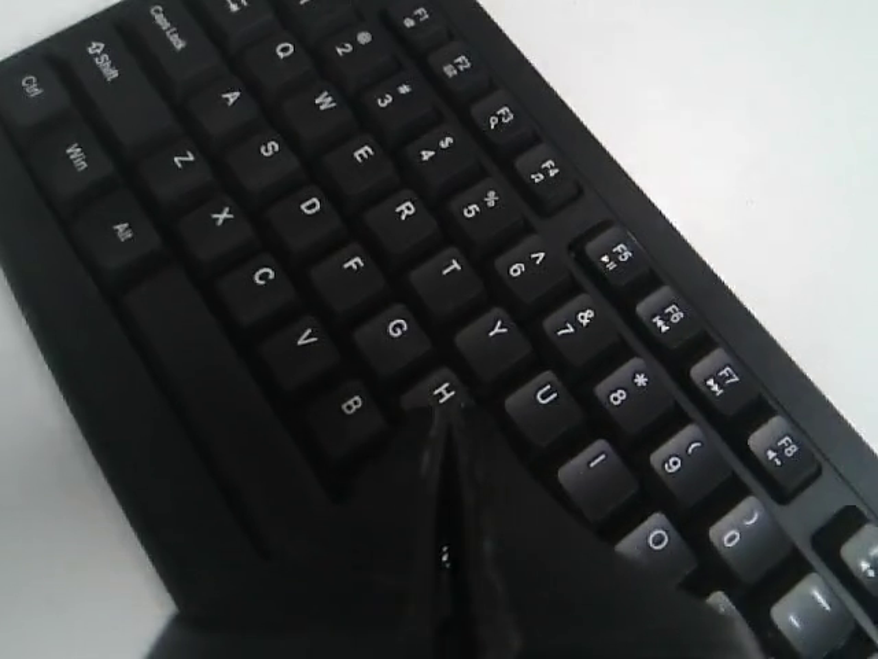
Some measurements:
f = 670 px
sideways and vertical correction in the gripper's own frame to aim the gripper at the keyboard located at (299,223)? 3.5 cm to the left, 3.4 cm up
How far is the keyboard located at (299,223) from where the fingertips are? ~7.8 cm
